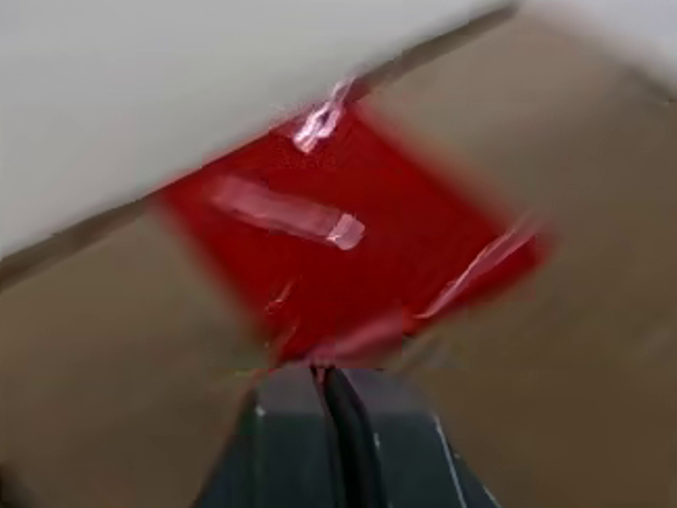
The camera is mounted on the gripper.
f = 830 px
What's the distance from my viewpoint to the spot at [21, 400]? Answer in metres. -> 0.108m
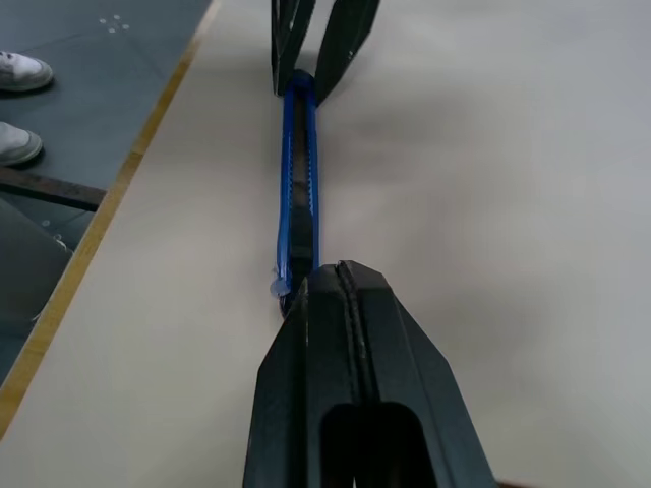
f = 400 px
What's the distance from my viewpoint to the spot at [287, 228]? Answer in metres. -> 0.130m
